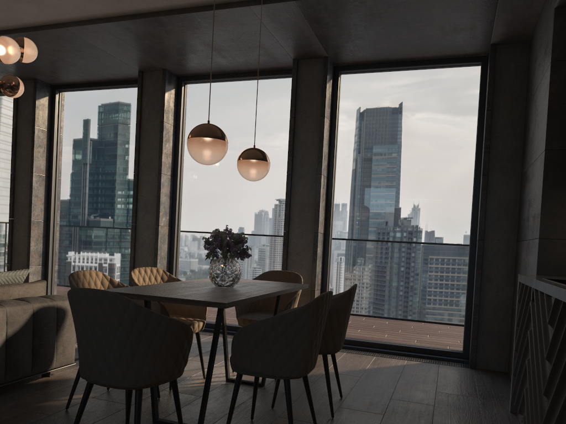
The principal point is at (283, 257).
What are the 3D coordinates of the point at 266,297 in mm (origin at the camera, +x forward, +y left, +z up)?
(2929, 101, -244)

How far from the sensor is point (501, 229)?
14.7 ft

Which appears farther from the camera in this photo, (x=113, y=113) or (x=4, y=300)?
(x=113, y=113)

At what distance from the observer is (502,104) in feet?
14.7

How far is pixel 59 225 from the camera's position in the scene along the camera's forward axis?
6510 mm

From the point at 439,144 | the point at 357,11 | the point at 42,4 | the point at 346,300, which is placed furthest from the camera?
the point at 439,144

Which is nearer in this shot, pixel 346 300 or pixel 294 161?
pixel 346 300

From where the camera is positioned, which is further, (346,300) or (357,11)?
(357,11)

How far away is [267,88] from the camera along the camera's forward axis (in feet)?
18.1

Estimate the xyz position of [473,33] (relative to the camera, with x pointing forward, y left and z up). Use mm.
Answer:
(4296, -1676, 1963)

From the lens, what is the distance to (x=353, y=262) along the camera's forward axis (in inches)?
205

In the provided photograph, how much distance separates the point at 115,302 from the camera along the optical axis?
6.86 ft

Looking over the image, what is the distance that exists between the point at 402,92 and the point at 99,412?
4094 mm

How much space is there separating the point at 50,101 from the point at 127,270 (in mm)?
2511

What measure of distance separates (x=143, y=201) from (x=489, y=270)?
3847 mm

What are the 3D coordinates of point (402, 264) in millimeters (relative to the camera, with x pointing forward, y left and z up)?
(5050, -1232, -83)

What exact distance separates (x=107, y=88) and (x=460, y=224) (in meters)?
4.62

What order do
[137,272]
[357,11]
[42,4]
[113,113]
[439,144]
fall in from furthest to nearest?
[113,113] → [439,144] → [42,4] → [357,11] → [137,272]

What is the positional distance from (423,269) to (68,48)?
437 cm

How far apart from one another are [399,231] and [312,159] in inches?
46.0

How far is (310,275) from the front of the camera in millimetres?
5093

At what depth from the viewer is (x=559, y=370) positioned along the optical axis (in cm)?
211

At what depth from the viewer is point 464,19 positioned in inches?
159
